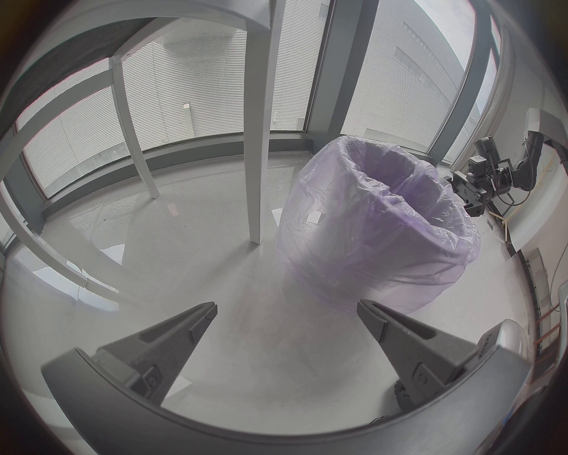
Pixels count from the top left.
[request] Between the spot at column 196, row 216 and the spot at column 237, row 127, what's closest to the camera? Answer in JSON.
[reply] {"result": "spot at column 196, row 216"}
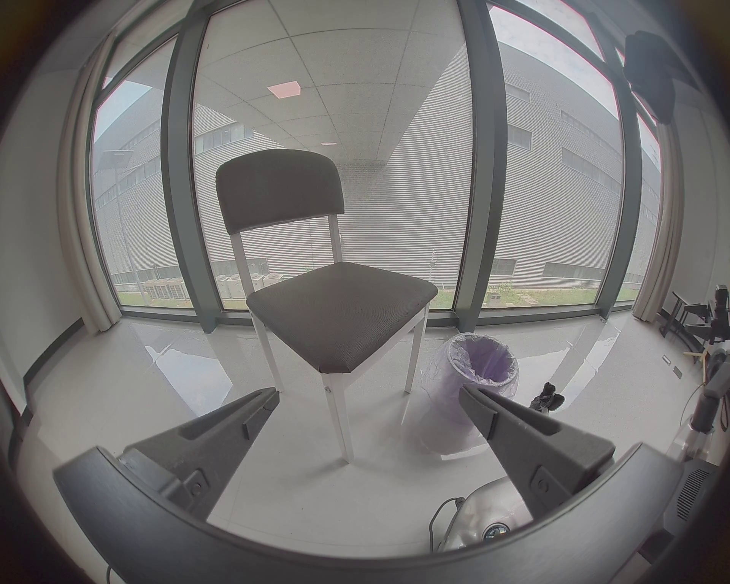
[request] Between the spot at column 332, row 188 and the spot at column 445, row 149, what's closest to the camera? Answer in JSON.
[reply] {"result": "spot at column 332, row 188"}
